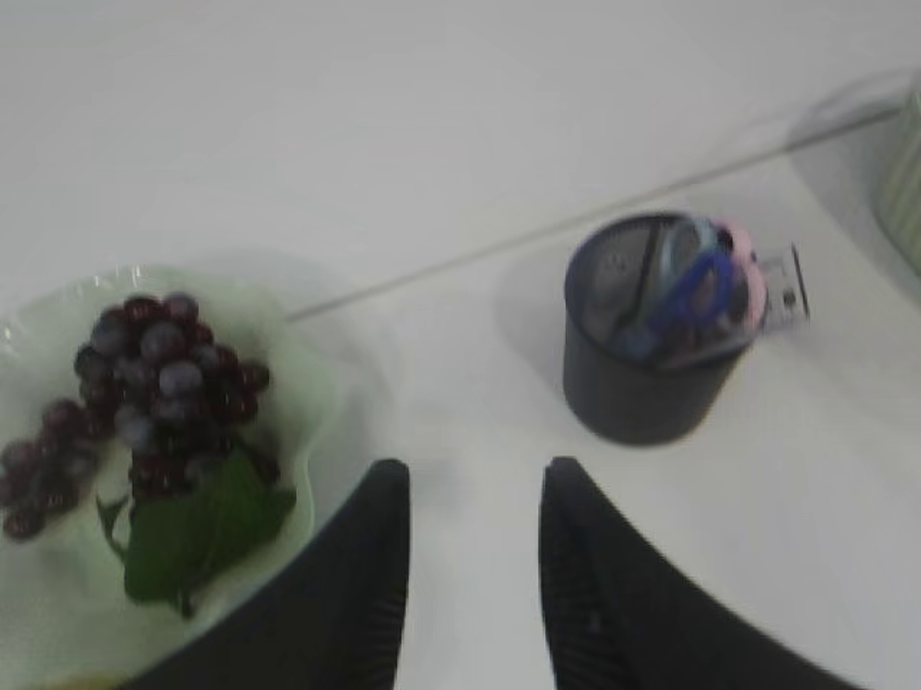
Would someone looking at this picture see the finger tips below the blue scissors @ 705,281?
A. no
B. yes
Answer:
B
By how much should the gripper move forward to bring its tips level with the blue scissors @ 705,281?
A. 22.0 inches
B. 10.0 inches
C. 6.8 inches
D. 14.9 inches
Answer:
C
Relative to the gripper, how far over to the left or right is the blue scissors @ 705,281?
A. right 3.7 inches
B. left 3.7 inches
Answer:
A
